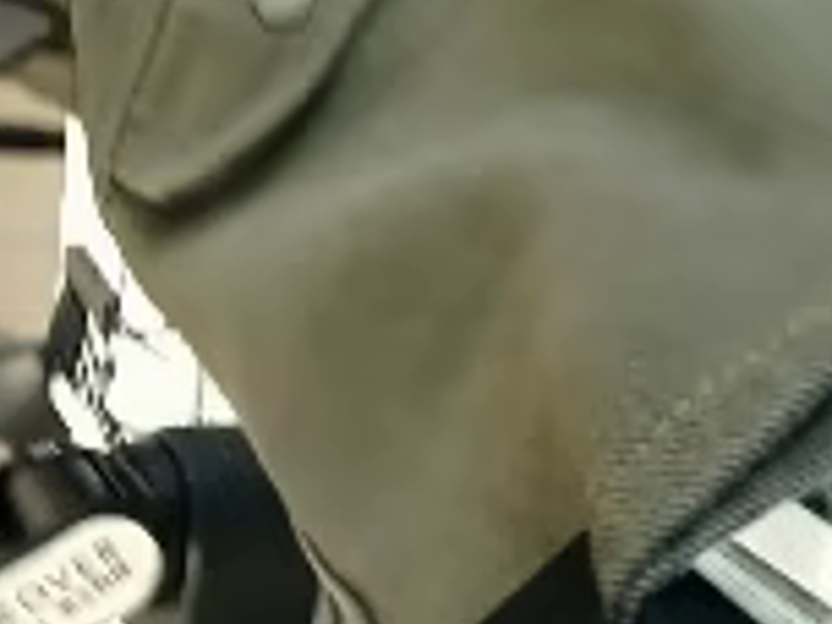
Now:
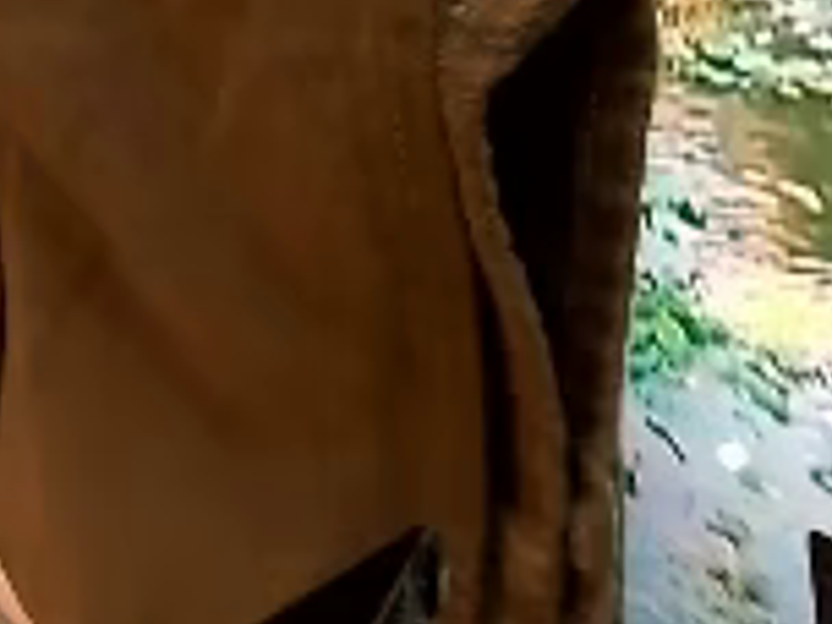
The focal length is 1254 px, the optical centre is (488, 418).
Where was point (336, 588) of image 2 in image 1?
on the gripper
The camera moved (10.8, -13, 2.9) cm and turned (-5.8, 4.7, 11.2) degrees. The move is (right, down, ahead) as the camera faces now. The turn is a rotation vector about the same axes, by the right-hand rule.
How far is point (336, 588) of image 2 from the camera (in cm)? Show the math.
Match in image 1: it moves with the camera, so can't triangulate
Depth ≈ 14.4 cm
